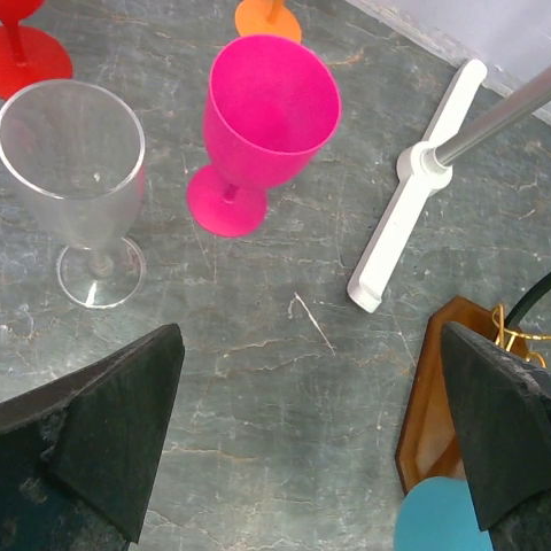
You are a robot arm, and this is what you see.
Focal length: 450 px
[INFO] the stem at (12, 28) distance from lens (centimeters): 33.3
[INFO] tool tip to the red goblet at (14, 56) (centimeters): 38.4
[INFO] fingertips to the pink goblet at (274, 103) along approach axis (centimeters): 22.8
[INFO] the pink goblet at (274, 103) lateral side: left
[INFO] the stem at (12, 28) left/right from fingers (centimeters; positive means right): -22.4
